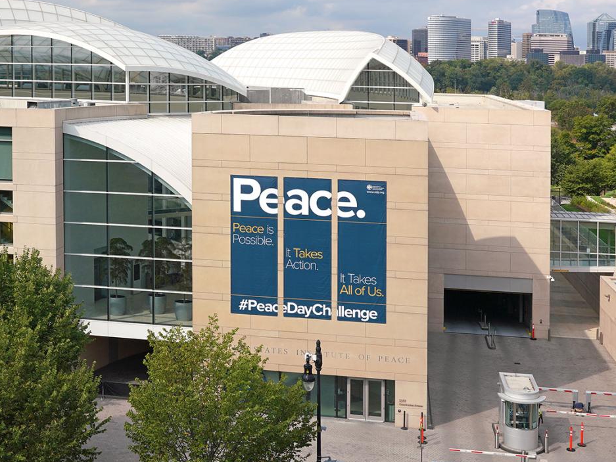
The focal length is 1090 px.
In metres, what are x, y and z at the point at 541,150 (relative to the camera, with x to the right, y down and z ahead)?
(11.31, -3.92, 54.29)

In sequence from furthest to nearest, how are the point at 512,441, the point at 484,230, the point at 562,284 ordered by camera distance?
the point at 562,284 > the point at 484,230 > the point at 512,441

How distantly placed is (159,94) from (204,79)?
4324mm

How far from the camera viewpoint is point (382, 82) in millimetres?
77402

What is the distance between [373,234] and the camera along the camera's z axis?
1603 inches

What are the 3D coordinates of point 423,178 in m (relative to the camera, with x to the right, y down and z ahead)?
(4.15, -1.90, 40.07)

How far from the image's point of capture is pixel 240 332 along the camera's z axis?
42133 millimetres

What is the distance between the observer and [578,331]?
58303 mm

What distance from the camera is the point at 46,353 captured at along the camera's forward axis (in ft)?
103

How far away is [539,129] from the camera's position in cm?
5413

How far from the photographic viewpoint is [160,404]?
90.3ft

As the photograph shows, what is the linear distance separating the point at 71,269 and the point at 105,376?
493 centimetres

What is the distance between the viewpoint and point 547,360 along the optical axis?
51.5 m

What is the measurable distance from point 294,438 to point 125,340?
2257 cm

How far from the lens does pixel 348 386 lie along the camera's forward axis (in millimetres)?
41633

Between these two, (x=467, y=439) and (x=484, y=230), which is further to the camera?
(x=484, y=230)

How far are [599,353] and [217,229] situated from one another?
21649 millimetres

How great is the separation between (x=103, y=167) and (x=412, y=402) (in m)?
15.9

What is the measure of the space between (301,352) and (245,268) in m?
3.87

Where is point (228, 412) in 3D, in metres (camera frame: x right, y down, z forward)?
(-2.00, 4.57, 27.25)

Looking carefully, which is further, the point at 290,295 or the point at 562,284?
the point at 562,284

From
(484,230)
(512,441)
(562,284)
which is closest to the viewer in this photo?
(512,441)

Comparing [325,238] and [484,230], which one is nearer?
[325,238]
